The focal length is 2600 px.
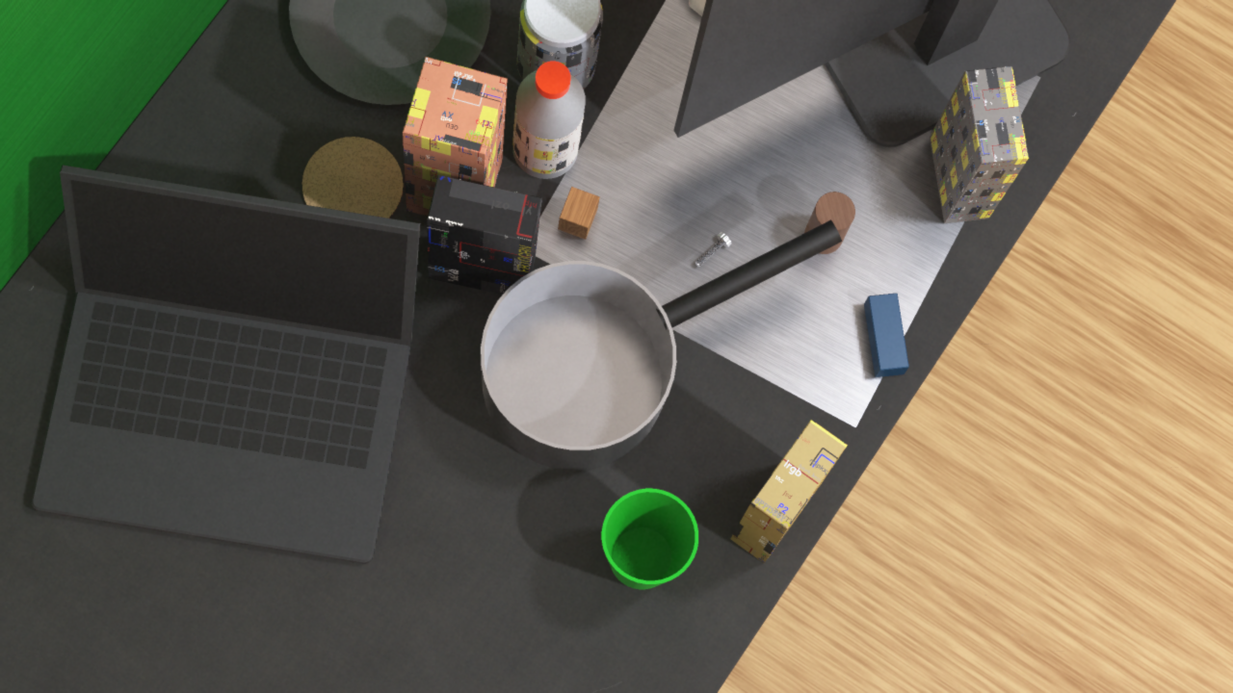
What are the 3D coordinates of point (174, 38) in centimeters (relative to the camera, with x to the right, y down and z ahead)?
(-39.9, -27.9, 235.1)

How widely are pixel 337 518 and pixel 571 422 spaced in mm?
226

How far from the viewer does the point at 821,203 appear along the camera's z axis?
2.326 metres

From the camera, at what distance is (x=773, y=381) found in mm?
2358

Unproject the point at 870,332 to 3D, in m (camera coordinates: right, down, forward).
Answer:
(0.230, -0.013, 2.364)

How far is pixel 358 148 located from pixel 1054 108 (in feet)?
2.135

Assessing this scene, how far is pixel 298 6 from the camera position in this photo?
2407 millimetres

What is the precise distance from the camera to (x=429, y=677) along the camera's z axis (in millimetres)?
2270

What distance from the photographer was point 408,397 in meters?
2.333

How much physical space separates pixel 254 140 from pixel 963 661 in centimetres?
123.7

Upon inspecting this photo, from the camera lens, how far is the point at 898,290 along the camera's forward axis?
7.833 feet

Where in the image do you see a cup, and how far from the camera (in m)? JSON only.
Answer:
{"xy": [649, 538], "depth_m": 2.310}

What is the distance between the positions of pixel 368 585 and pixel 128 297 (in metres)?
0.336

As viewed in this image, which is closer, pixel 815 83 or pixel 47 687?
pixel 47 687

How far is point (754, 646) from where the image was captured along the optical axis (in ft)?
10.394

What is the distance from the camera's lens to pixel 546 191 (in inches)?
94.13

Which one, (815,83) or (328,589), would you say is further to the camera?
(815,83)

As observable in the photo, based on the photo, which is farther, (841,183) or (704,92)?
(841,183)

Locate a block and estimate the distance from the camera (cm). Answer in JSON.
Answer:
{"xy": [578, 213], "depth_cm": 234.9}
